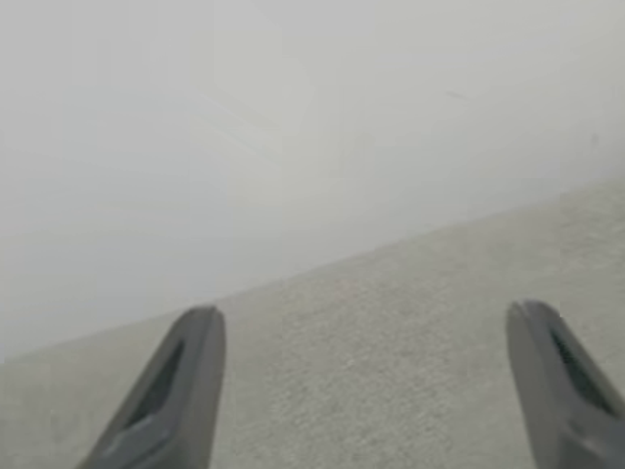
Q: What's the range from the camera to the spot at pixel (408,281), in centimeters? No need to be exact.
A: 33 cm
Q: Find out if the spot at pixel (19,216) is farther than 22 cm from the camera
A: yes
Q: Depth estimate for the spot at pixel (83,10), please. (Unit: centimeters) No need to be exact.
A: 42 cm
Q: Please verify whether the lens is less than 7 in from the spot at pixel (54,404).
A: no
